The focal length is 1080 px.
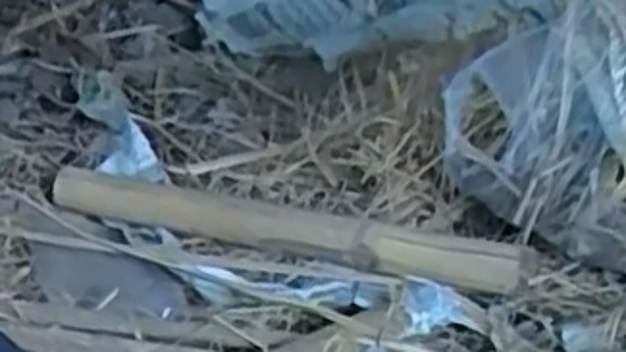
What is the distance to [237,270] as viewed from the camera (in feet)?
3.070

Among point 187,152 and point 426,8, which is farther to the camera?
point 426,8

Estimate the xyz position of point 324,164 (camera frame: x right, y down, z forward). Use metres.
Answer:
(0.011, -0.012, 1.085)

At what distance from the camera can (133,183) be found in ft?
3.418

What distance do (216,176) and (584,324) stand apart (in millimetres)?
401

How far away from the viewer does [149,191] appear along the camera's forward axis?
103.0 centimetres

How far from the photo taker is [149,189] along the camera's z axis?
103.3cm

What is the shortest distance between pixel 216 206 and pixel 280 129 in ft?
0.617

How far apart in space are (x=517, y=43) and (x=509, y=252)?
0.181m

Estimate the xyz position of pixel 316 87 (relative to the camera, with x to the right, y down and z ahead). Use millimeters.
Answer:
(4, -103, 1260)

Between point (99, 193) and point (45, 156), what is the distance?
0.128 m

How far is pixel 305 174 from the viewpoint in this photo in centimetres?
109.7

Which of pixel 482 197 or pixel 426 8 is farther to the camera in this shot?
pixel 426 8

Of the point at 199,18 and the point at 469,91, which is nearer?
the point at 469,91

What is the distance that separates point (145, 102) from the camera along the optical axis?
1.256m

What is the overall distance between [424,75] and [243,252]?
0.247 meters

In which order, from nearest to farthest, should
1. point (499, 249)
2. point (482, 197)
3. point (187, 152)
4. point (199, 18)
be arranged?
point (499, 249) → point (482, 197) → point (187, 152) → point (199, 18)

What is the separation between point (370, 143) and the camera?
101.4cm

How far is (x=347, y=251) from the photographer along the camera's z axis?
3.086 ft

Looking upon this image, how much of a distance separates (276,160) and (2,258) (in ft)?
0.972

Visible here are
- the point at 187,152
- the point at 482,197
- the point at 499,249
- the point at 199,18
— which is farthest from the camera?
the point at 199,18

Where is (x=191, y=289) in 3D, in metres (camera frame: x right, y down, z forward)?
(-0.106, 0.099, 0.940)

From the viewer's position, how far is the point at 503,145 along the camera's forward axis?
931mm
